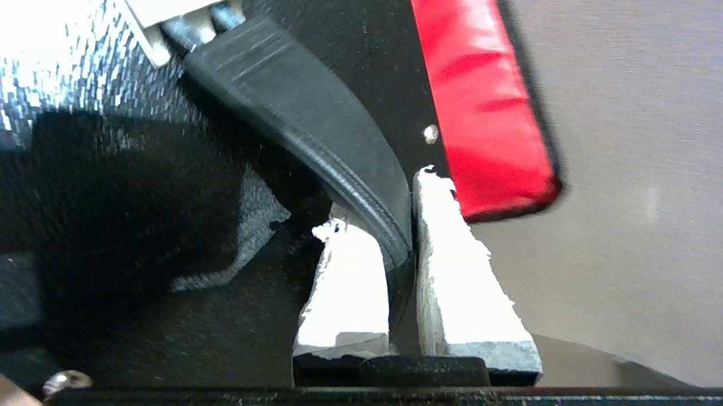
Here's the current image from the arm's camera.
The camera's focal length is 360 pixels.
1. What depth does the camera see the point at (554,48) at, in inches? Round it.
10 in
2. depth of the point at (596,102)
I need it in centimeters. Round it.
25 cm
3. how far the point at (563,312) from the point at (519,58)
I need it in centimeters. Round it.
25 cm
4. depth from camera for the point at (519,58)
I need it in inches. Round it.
11 in
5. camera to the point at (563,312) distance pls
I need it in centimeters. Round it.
36 cm
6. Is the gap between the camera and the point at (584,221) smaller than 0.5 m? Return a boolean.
true
